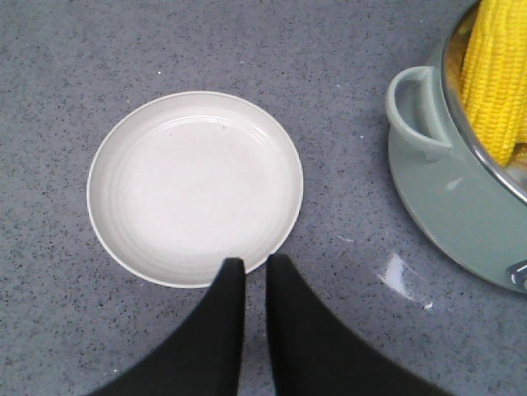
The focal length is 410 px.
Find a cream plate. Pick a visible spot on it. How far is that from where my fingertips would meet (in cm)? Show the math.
Where the fingertips would meet: pixel (255, 282), depth ≈ 12.0 cm
Cream plate: pixel (196, 185), depth ≈ 39.0 cm
Ahead = object depth - fingertip depth = 39.0 - 12.0 = 27.0 cm
Right of the fingertips ≈ -5.6 cm
Down from the fingertips ≈ -2.6 cm
Total distance = √(ahead² + right² + down²) = √(27.0² + (-5.6)² + (-2.6)²) = 27.7 cm
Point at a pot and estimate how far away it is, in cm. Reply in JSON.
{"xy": [467, 201], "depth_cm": 29.4}
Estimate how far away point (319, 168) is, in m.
0.41
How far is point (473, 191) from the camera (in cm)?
28.4
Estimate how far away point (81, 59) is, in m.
0.46
